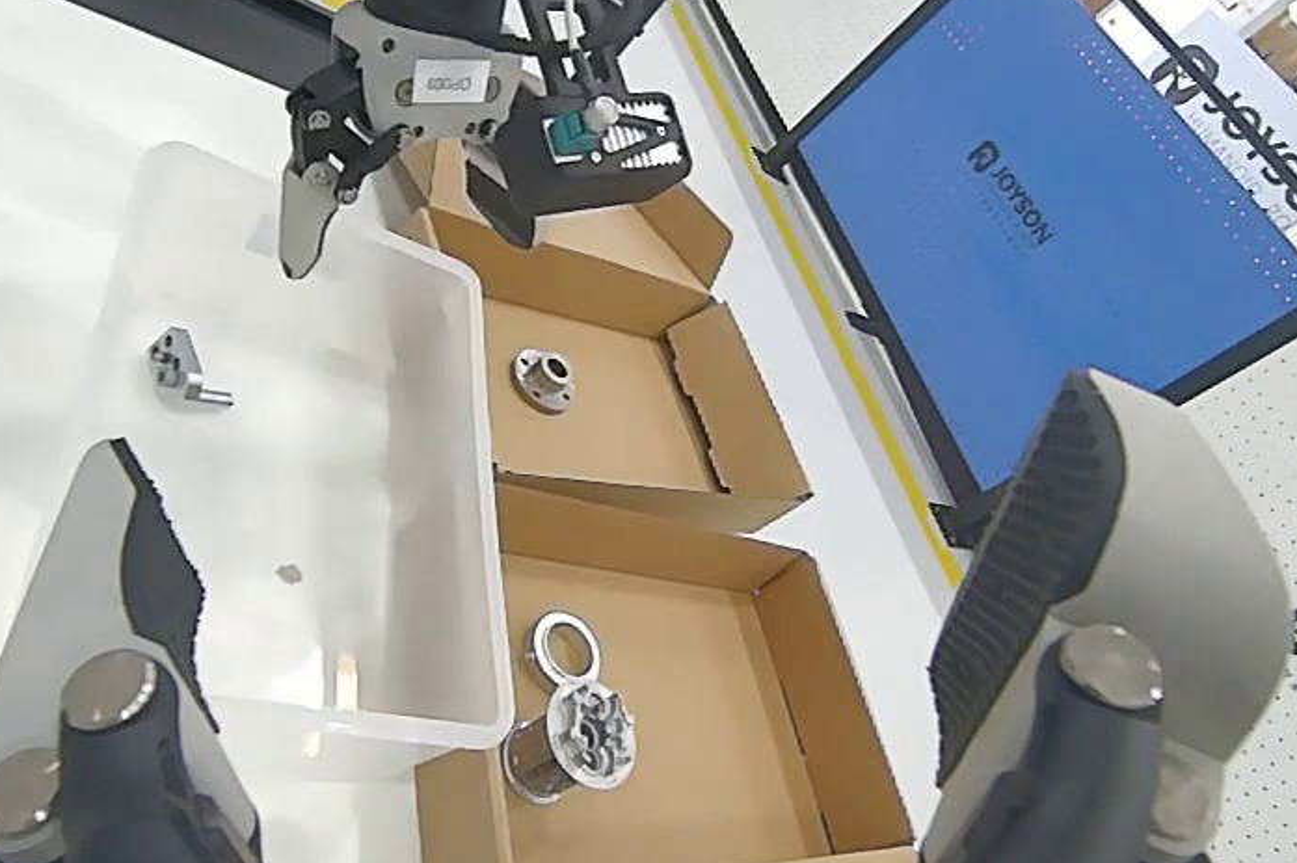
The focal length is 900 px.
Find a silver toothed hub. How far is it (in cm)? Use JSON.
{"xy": [579, 739], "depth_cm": 45.7}
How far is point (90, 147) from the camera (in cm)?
54.9
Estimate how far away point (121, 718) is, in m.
0.074
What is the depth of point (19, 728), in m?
0.078
